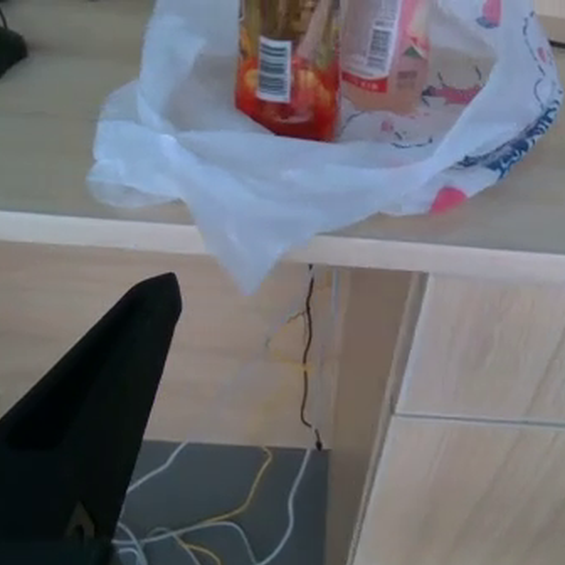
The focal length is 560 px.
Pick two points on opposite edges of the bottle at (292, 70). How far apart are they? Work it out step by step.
Actual size ~ 5.9 cm
Endpoints: (237, 70), (338, 70)
Size in the image = 338 - 237 = 101 px
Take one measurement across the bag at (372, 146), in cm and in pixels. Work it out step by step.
Actual size ~ 24.7 cm
Endpoints: (95, 146), (533, 146)
Size in the image = 533 - 95 = 438 px
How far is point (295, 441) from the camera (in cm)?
119.5
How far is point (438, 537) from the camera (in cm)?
52.3
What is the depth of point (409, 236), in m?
0.293
